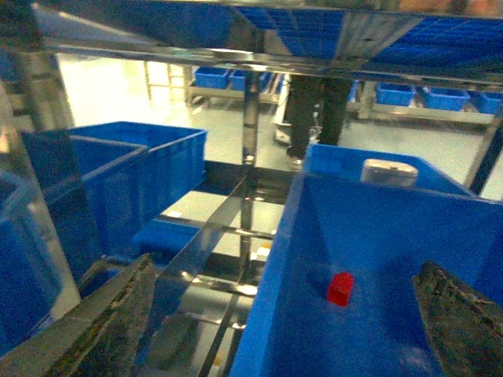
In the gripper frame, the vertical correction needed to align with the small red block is 0.30 metres down.
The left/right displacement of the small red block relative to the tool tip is 0.12 metres to the right.
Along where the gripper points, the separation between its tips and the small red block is 0.28 metres.
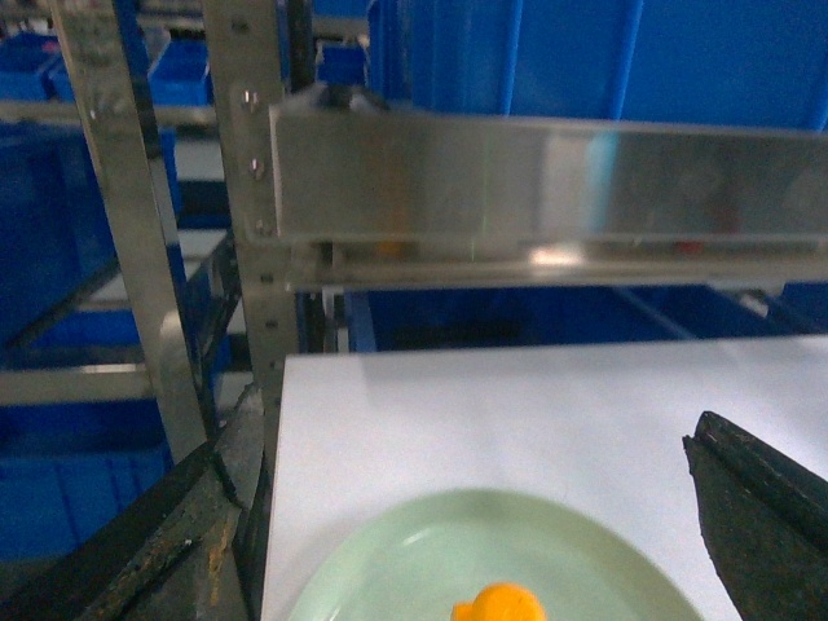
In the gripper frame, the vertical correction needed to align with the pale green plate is 0.16 metres down.
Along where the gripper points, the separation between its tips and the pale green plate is 0.09 metres.
